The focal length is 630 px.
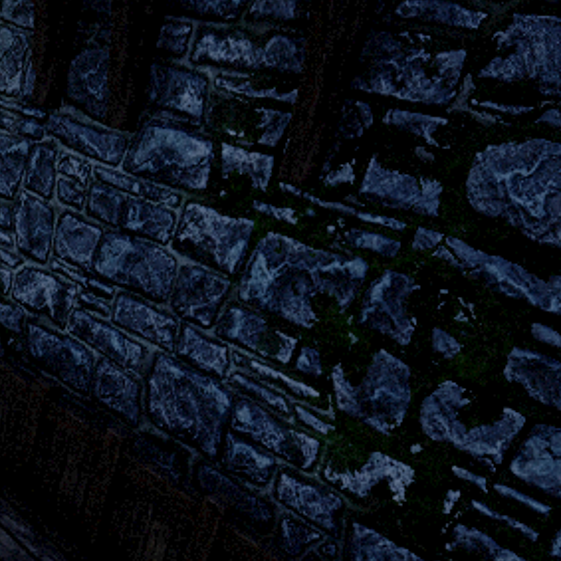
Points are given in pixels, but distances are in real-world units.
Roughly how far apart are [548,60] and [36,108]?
4.15 m

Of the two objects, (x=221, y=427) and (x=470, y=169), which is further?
(x=221, y=427)

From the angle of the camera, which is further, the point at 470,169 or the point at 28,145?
the point at 28,145

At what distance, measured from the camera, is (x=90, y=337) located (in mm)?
5276

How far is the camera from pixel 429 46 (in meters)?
3.93

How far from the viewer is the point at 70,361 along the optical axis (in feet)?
17.7

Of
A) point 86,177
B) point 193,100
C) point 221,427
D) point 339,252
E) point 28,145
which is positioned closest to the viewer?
point 339,252

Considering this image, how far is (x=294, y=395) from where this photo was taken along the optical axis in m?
4.22

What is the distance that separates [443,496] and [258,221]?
2.14 meters

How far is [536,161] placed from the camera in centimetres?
358

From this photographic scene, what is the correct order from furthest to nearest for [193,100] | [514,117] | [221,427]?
1. [193,100]
2. [221,427]
3. [514,117]

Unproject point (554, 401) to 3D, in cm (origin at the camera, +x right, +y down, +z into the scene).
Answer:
(142, 65, 343)

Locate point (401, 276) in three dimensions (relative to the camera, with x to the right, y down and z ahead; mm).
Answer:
(702, 0, 3906)

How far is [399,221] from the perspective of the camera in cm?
394

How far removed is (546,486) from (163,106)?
3671 mm

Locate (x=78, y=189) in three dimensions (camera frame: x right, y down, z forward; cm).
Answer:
(-173, -75, 543)

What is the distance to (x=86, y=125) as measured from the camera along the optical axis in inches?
213

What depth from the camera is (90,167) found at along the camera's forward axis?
5362mm

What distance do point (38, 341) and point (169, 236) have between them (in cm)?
180

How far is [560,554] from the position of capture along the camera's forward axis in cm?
333

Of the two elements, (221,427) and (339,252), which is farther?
(221,427)

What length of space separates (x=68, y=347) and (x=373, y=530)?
10.1 feet

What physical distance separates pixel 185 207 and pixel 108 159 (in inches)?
36.8
